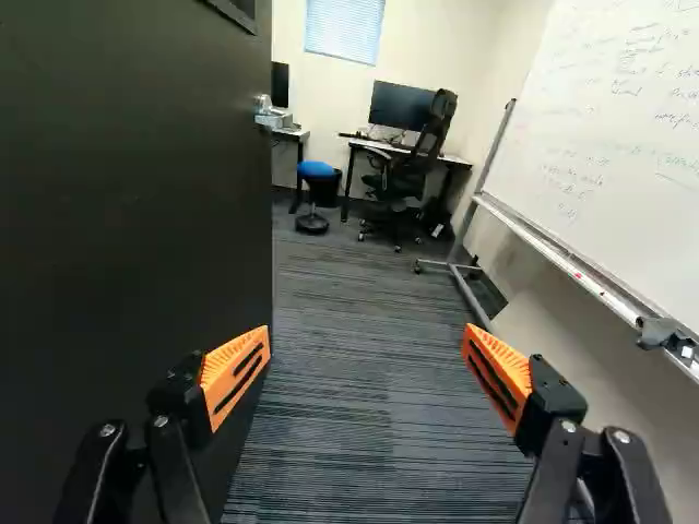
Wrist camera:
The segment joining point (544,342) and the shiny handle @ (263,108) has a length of 1.46 metres.
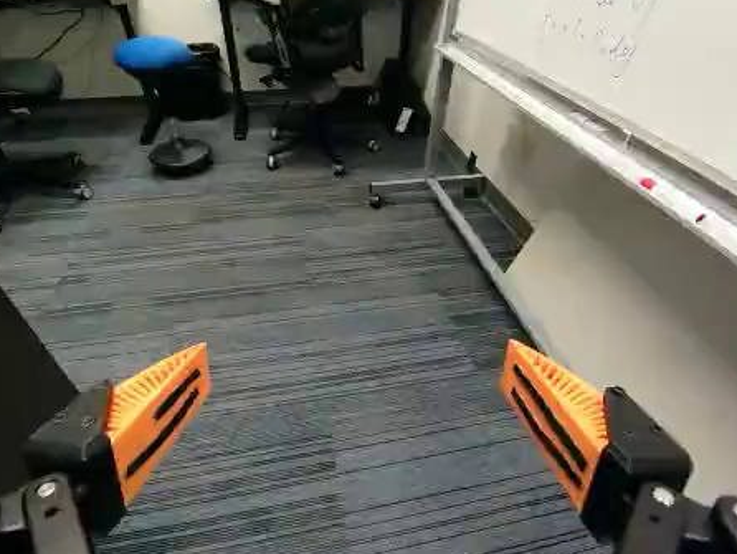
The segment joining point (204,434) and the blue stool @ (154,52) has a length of 1.54 metres.
